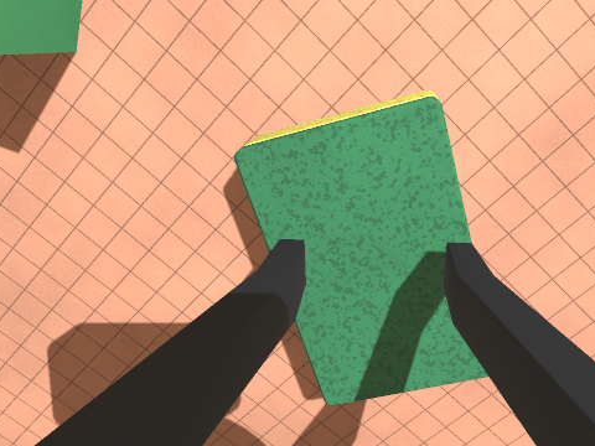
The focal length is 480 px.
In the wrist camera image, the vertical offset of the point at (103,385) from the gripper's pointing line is 3.1 inches down.
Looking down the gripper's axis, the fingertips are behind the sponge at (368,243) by 0.4 inches.
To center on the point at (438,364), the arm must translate right.
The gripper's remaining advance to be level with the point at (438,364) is 0.3 inches.
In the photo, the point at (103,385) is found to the left of the gripper.
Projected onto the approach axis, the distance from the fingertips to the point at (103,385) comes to 1.5 inches.
